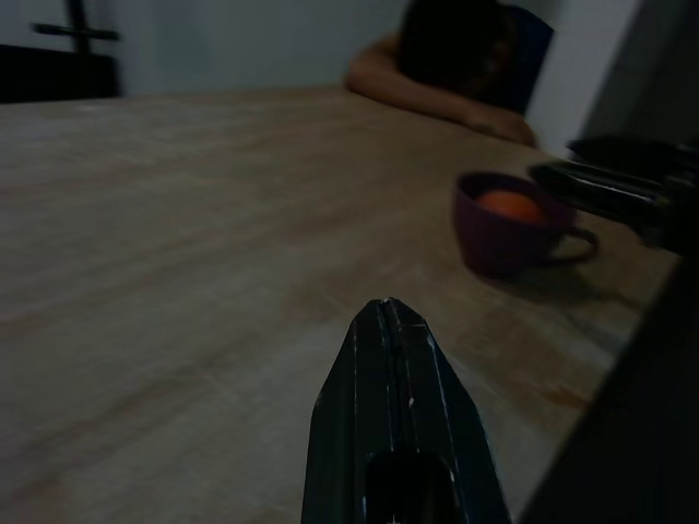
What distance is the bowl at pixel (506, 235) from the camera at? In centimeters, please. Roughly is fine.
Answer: around 33 centimeters
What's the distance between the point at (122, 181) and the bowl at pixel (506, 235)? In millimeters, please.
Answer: around 353 millimeters
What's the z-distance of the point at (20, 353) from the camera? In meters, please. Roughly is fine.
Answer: around 0.24 meters
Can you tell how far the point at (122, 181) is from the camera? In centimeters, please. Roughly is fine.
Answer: around 42 centimeters
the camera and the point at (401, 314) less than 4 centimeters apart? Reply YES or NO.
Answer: NO
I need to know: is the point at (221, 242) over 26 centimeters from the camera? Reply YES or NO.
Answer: YES
